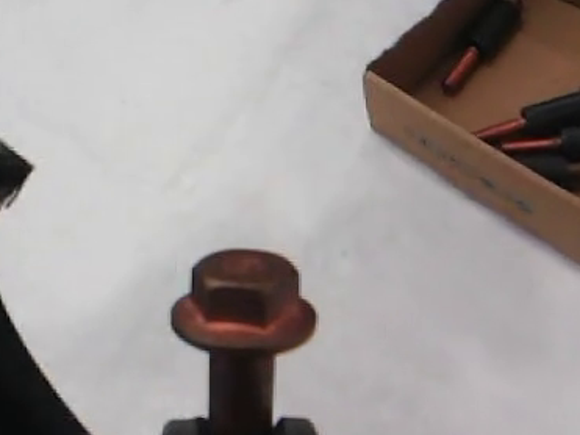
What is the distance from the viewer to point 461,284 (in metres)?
0.424

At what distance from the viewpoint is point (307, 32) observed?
53.4cm

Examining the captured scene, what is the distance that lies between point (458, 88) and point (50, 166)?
0.272 meters

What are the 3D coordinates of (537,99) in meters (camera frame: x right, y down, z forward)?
(0.145, -0.069, 0.471)

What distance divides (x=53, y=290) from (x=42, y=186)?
0.264ft

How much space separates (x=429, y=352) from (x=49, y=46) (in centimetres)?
36.4

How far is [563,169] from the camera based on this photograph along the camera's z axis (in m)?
0.432

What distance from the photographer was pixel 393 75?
1.532 feet

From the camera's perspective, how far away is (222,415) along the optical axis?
10.2 centimetres

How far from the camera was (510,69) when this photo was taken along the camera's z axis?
486mm

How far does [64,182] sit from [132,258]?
0.082m

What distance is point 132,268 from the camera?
46.7cm

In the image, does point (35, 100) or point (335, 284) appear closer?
point (335, 284)

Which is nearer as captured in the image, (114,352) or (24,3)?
(114,352)

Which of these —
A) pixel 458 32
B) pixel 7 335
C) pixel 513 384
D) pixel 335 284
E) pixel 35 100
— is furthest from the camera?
pixel 35 100

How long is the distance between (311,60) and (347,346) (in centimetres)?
20.4

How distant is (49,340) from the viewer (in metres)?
0.453

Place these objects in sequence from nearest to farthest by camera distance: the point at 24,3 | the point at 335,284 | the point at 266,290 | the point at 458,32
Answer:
the point at 266,290 → the point at 335,284 → the point at 458,32 → the point at 24,3

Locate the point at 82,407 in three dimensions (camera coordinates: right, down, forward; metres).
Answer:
(-0.118, 0.108, 0.428)

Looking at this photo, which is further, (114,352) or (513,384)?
(114,352)

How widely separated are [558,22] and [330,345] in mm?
249

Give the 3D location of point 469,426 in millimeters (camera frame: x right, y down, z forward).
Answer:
(88, 103, 386)

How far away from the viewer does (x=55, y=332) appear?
45.5 centimetres
